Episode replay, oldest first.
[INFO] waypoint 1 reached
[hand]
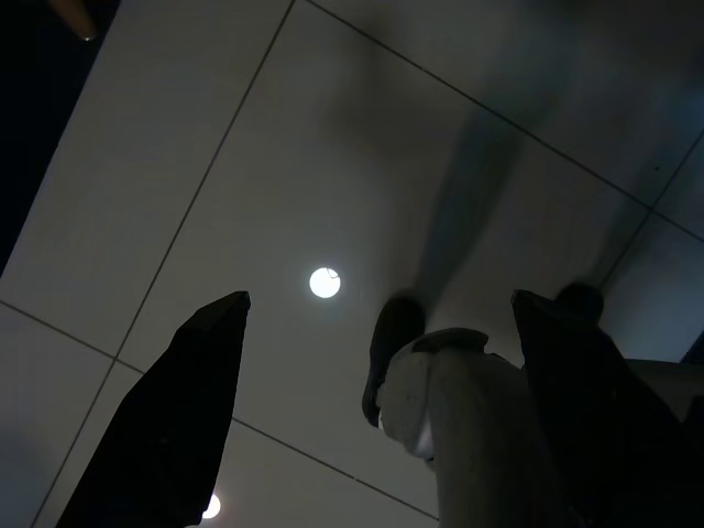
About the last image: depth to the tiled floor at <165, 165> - 23.0 inches
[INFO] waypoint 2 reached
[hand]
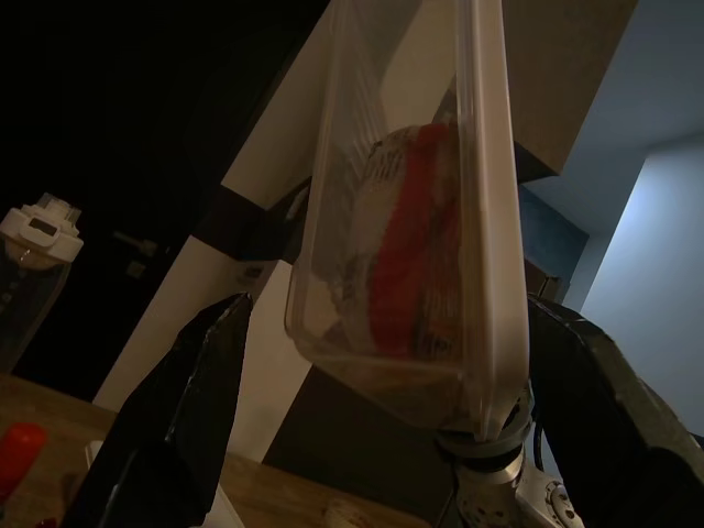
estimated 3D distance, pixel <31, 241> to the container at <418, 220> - 16.1 inches
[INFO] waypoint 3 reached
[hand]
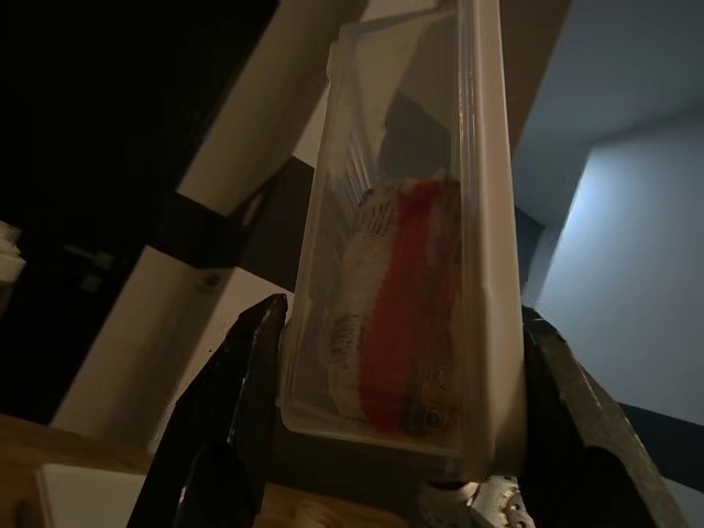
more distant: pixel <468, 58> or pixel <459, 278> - pixel <468, 58>
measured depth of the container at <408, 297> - 3.9 inches
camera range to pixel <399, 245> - 4.4 inches
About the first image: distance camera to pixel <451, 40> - 22.3 inches
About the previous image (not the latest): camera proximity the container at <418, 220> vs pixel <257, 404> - the container at <418, 220>
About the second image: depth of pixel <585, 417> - 2.9 inches
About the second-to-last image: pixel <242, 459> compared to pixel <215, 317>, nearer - pixel <215, 317>
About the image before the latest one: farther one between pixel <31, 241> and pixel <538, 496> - pixel <31, 241>
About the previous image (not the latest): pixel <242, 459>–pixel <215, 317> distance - 28.9 inches
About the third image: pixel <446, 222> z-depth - 4.1 inches
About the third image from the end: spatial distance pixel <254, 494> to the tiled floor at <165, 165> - 18.4 inches
